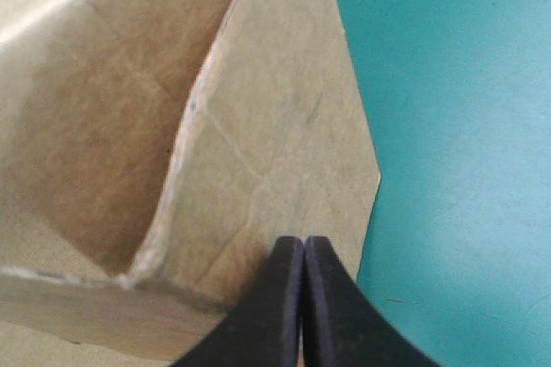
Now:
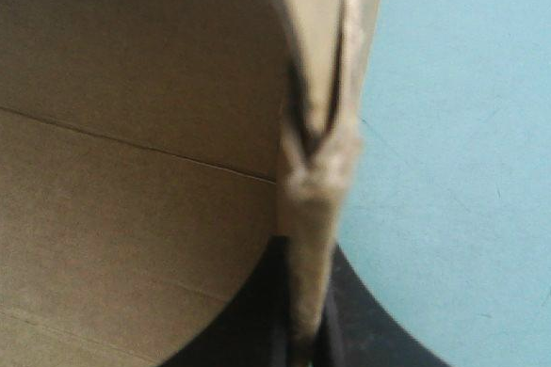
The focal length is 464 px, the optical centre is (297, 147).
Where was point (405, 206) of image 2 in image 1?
[516, 84]
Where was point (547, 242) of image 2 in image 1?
out of view
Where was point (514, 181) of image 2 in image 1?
out of view
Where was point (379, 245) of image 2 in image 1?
[480, 117]
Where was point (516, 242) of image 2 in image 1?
out of view
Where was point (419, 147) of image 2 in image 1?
[544, 28]
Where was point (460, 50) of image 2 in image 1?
out of view
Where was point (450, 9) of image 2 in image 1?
out of view
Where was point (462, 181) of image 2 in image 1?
out of view
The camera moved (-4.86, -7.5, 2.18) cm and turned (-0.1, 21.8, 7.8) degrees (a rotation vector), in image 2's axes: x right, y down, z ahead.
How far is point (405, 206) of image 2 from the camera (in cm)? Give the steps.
In image 1: (516, 84)
Lens distortion: small
Without the rotation = (516, 84) rotated by (0.1, -21.8, -7.8) degrees = (316, 74)
Disparity in y = 74 - 206 = -132 px
Pixels from centre = 74 - 147 = -73 px
Depth = (focal length * move down - pixels from centre * move ahead) / disparity = (464 * (-7.5) - (-73) * 2.18) / (-132) = (-3480 - (-159.14)) / (-132) = -3320.86 / (-132) = 25.2 cm
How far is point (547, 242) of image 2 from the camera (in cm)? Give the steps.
In image 1: out of view, so can't triangulate
Estimated depth ~ 24.6 cm
